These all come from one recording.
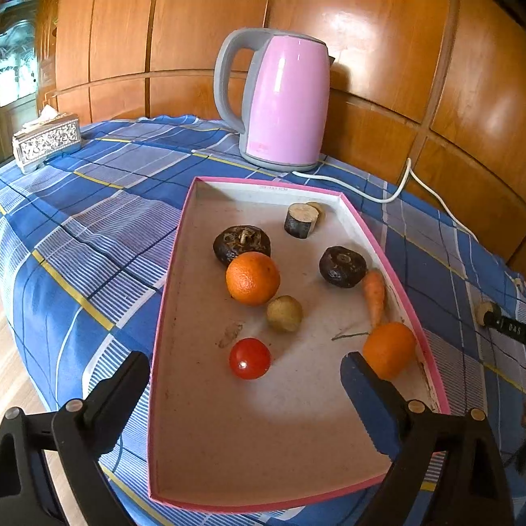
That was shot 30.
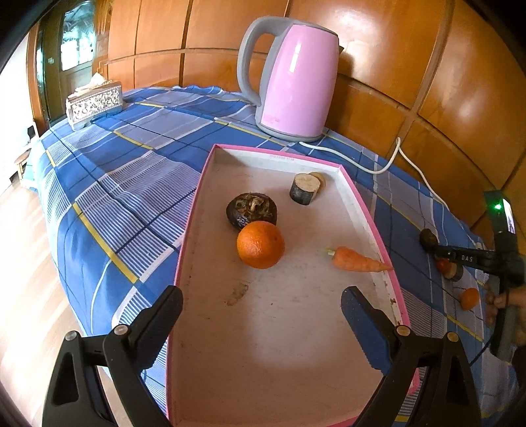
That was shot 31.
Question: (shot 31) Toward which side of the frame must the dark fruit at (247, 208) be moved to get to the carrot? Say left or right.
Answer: right

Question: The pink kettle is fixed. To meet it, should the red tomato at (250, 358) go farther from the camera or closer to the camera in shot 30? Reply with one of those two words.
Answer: farther

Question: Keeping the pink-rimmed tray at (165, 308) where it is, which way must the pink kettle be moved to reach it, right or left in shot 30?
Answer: left

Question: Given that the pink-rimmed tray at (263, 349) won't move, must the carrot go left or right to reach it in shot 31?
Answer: left

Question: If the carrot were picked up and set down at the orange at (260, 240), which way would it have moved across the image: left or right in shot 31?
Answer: left

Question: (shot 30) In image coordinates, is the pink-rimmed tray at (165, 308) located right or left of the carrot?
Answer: left

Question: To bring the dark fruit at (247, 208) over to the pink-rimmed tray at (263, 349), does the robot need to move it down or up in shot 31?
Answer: down

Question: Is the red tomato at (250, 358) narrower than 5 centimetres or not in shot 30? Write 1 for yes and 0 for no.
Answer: 1

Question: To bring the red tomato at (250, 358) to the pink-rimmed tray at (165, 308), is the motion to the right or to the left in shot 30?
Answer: left

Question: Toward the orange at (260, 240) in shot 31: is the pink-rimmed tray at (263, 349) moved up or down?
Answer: up

